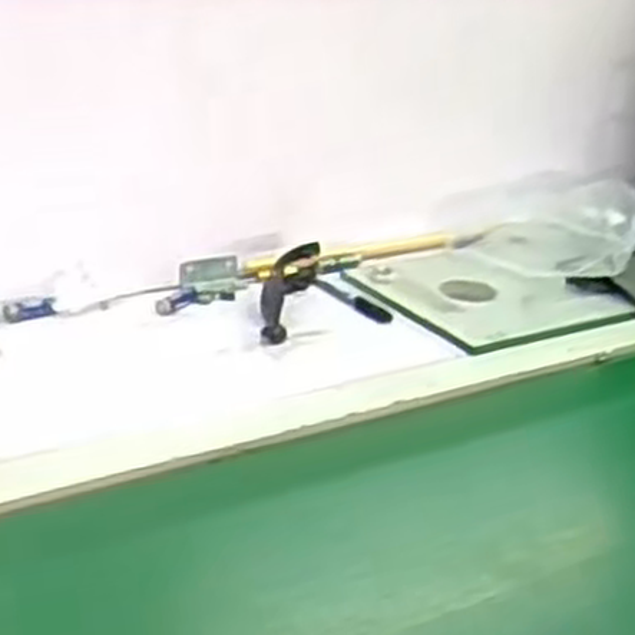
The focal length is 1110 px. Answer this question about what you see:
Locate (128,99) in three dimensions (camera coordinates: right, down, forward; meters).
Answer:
(-0.156, -0.178, 0.987)

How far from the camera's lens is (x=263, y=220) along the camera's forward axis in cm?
108.6

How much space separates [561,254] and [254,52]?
1.233 ft

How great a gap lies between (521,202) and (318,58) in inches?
11.36

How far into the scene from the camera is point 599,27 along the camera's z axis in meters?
1.22

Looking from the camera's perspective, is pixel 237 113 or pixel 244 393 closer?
pixel 244 393

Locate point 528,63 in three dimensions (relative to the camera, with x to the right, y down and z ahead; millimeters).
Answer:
(220, -258, 1185)

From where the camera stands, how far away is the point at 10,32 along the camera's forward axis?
94.2cm

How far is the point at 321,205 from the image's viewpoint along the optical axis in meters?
1.11

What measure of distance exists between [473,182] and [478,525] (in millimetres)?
569

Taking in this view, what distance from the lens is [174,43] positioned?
3.244 feet

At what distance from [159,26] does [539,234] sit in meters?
0.45

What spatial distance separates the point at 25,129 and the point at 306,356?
0.29m

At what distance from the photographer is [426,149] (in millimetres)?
1167

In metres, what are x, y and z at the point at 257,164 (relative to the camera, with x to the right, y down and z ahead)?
(-0.053, -0.138, 1.067)

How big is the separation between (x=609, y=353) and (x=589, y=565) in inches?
14.58

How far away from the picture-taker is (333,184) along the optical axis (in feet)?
3.67

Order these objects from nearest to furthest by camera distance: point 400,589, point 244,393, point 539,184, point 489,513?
point 400,589
point 489,513
point 244,393
point 539,184

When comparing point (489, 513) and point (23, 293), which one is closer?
point (489, 513)

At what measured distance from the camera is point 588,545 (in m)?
0.70

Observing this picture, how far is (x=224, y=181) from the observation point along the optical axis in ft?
3.46

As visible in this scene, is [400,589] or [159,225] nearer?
[400,589]

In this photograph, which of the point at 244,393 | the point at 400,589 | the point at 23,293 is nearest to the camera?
the point at 400,589
